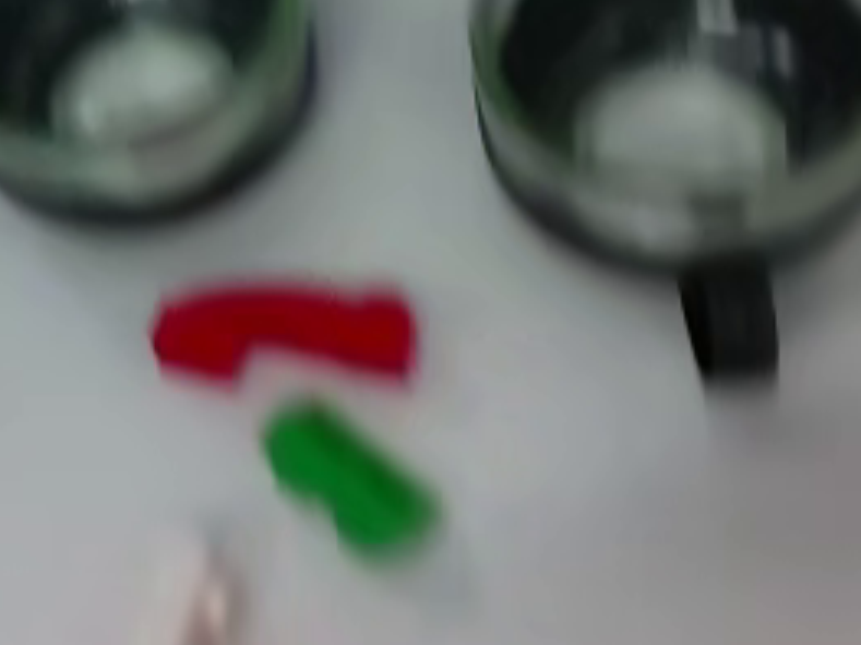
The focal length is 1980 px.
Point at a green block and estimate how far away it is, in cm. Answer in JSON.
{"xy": [319, 456], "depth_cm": 35.0}
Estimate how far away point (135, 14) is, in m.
0.42
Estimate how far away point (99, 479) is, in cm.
37.1
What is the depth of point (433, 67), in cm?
40.6
